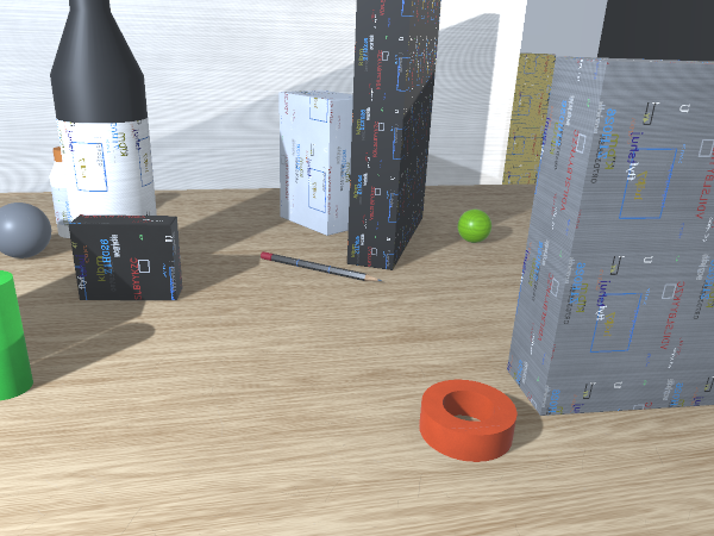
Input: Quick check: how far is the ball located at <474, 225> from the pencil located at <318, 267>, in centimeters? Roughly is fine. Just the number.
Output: 20
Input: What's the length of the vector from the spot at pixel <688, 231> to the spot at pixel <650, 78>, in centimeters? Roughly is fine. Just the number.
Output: 10
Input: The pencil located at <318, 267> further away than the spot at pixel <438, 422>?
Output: Yes.
